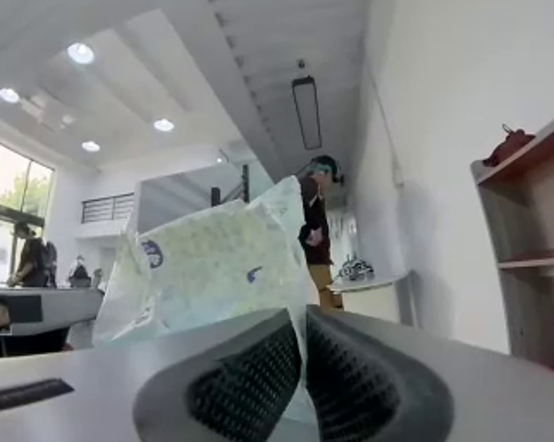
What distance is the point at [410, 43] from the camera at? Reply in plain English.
Its depth is about 1.04 metres.
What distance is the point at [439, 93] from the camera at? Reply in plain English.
Its depth is about 0.90 metres.
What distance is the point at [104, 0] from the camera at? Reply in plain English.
Its depth is about 1.20 metres.
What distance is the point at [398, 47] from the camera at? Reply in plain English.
Its depth is about 1.21 metres.
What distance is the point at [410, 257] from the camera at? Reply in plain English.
Its depth is about 1.77 metres.
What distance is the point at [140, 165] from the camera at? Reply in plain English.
Its depth is about 4.44 metres.
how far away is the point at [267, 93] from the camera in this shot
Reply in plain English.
Roughly 2.65 metres from the viewpoint.
